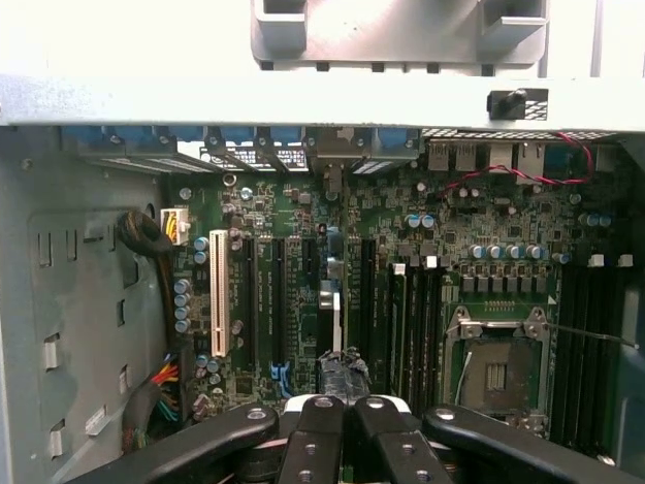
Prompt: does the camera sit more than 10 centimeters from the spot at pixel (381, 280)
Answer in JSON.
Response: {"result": true}

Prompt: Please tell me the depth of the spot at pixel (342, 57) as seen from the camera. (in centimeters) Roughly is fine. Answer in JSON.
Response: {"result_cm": 29}

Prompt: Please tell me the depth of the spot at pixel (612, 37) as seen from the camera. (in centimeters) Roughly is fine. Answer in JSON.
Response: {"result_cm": 29}

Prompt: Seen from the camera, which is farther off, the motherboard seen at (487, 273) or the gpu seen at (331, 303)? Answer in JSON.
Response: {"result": "motherboard"}

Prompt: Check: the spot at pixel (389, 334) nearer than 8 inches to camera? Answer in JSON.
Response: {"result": false}

